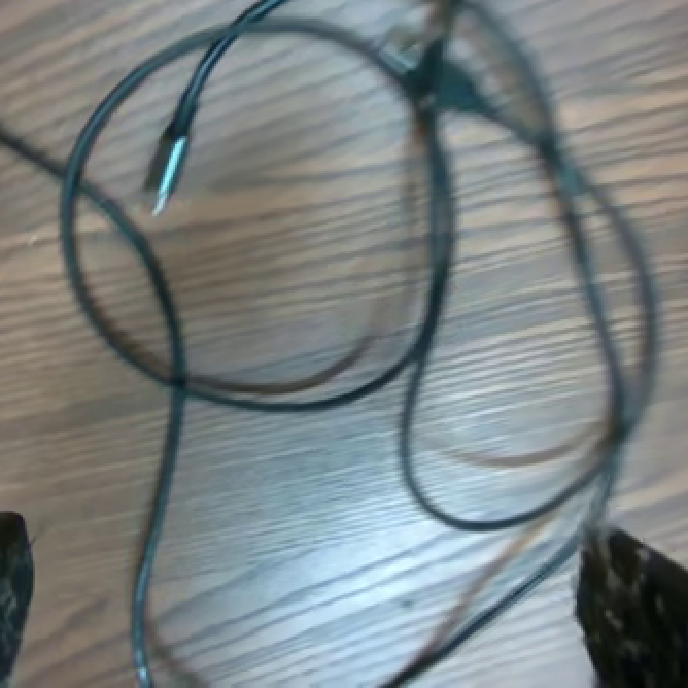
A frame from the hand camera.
Moving straight along its axis, the tool tip reaches the level of the silver-tipped plug near <174, 145> after 179 millimetres.
Centering the claw on the silver-tipped plug near <174, 145> means moving it 52 millimetres to the left and 21 millimetres up.
